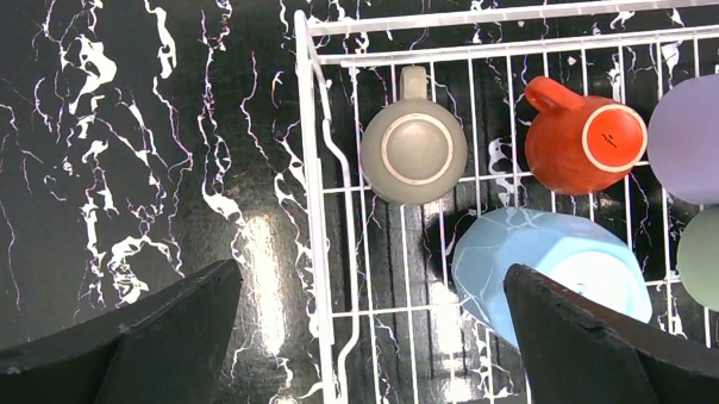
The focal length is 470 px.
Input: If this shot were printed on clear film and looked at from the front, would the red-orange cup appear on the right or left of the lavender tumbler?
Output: left
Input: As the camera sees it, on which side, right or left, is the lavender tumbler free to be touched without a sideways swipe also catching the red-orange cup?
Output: right
